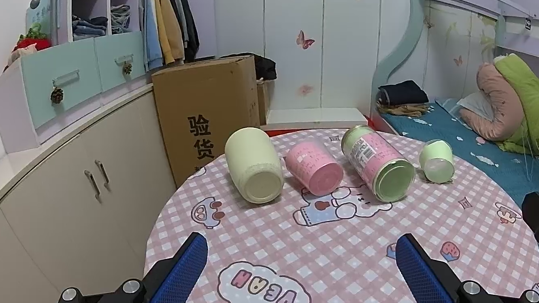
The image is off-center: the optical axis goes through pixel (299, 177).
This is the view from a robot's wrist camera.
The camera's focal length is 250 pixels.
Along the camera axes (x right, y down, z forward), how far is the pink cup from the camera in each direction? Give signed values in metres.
(0.013, -0.003, 0.331)
